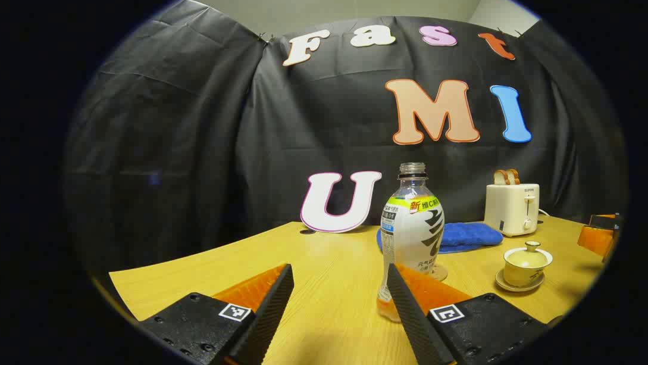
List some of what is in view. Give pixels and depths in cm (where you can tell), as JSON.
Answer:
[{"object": "water bottle", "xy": [412, 227]}, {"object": "round coaster", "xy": [438, 274], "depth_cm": 23.5}, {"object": "cream toaster", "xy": [512, 206]}, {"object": "wooden table", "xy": [331, 346]}, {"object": "teacup", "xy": [526, 266]}, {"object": "folded blue towel", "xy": [468, 234], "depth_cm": 32.1}]

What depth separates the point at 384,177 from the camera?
0.634m

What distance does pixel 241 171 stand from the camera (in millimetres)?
740

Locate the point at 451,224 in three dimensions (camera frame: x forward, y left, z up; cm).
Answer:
(41.4, -33.9, -12.8)

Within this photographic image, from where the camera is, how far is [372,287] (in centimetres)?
25.3

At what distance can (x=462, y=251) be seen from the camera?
11.59 inches

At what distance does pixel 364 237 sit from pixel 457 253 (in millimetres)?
281

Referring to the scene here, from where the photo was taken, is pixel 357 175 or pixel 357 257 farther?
pixel 357 175

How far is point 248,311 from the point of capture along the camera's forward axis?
0.068 meters

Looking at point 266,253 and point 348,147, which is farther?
point 348,147

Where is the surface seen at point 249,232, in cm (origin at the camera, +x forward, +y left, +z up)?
(73.5, 31.7, -23.5)

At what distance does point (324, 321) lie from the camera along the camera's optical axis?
0.173 meters

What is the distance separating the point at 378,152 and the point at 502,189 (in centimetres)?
43.8

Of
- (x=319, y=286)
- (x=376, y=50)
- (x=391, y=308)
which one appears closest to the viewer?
(x=391, y=308)

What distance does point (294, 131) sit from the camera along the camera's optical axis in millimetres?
725

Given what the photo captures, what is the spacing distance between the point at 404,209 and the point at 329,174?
0.559 metres

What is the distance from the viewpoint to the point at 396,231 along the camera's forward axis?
0.147 metres

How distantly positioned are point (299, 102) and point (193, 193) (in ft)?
1.924
